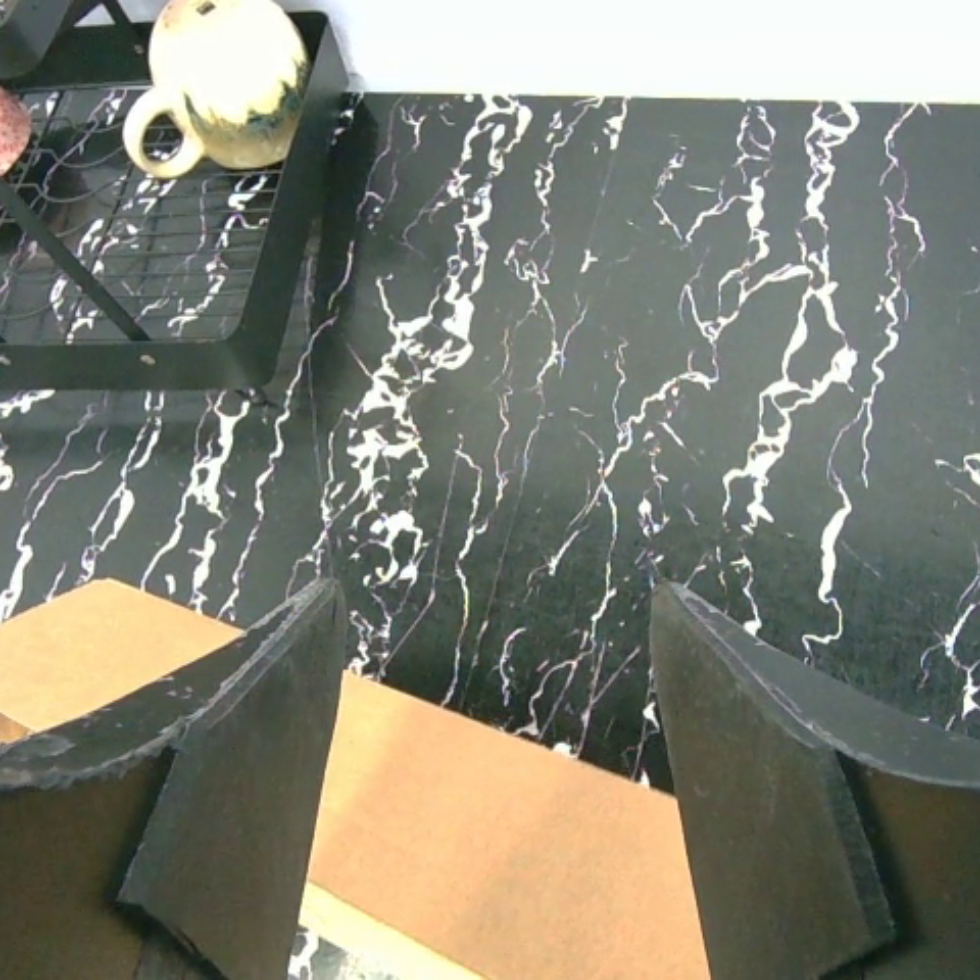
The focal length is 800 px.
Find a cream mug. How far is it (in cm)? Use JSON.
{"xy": [223, 72], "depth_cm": 49.1}
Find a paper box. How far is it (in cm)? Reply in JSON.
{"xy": [497, 838], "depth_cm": 19.0}
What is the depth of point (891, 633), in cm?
37.1
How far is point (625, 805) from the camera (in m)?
0.200
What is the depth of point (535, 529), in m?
0.428
